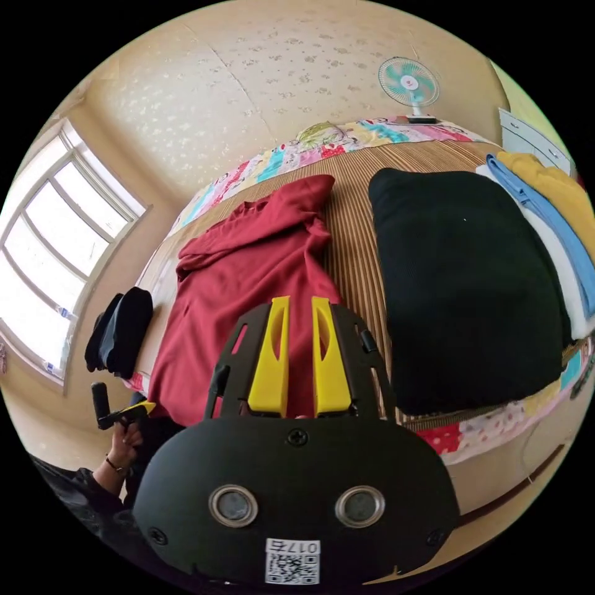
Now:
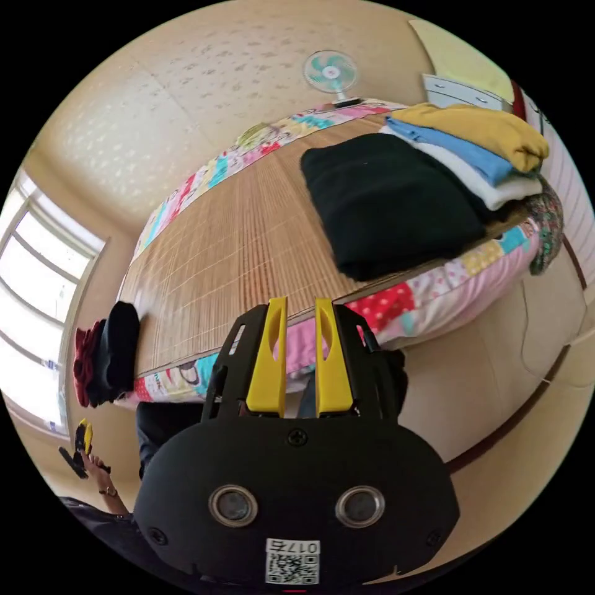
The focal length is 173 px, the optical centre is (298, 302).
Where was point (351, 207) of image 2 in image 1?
[444, 306]
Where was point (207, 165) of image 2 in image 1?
[262, 155]
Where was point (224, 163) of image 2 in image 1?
[280, 157]
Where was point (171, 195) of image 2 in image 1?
[221, 178]
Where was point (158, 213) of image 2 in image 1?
[203, 194]
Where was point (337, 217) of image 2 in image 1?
[419, 316]
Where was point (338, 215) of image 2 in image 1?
[421, 314]
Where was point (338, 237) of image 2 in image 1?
[410, 355]
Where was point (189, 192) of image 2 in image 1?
[237, 180]
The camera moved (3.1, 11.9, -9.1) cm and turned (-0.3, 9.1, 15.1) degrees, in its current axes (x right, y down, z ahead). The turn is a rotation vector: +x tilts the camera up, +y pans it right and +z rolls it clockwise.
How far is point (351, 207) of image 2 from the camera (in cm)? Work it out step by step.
Match in image 1: (444, 306)
Lens distortion: too large to triangulate
Depth by eye ~ 24.1 cm
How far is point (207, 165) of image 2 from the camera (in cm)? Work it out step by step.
Match in image 1: (262, 155)
Lens distortion: too large to triangulate
Depth by eye ~ 111.4 cm
